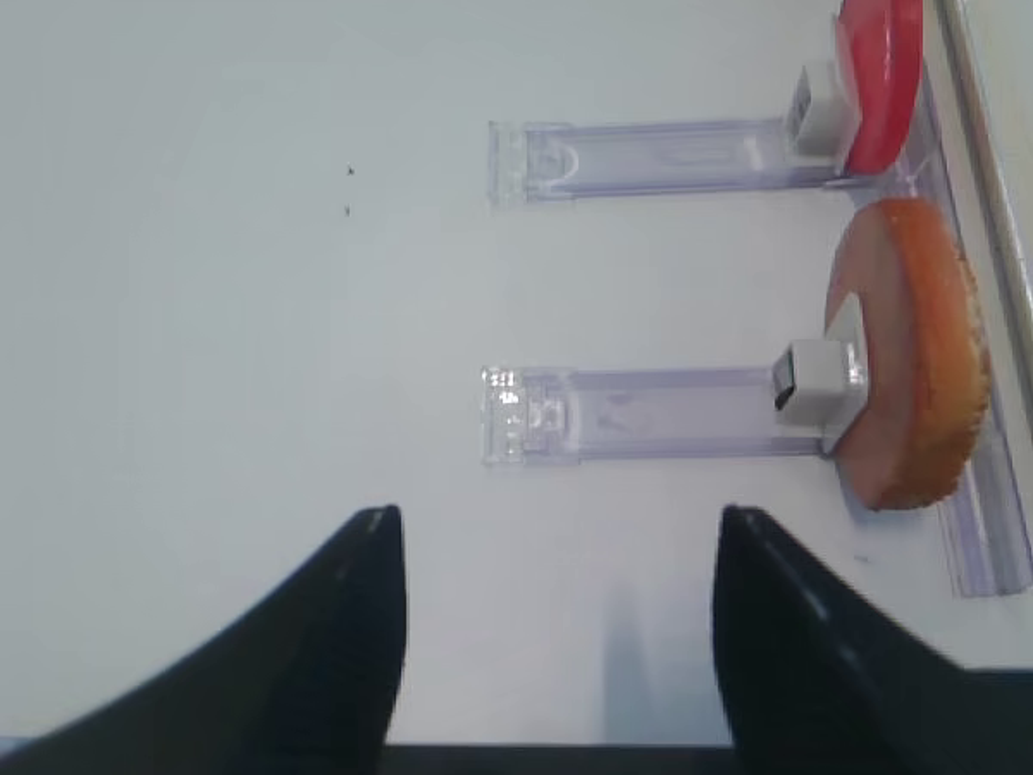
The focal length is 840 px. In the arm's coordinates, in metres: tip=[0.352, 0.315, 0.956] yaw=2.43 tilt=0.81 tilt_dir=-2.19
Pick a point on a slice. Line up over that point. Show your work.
Slice: at (904, 452)
Going straight down, the gripper lands at: (604, 649)
Offset right in the picture ≈ 0.085 m
Offset up in the picture ≈ 0.043 m
Picture right, in the arm's axes = (cos(yaw), sin(yaw)) = (cos(2.43), sin(2.43)) = (-0.757, 0.653)
Picture up, in the arm's axes = (-sin(yaw), cos(yaw)) = (-0.653, -0.757)
Move = offset right × picture right + offset up × picture up = 0.085 × (-0.757, 0.653) + 0.043 × (-0.653, -0.757) = (-0.092, 0.023) m
New position = tip + move = (0.352, 0.315) + (-0.092, 0.023) = (0.260, 0.338) m
Length of the move = √((-0.092)² + 0.023²) = 0.095 m
Lined up before moving (within 0.02 m)? 0.095 ≥ 0.02, so no
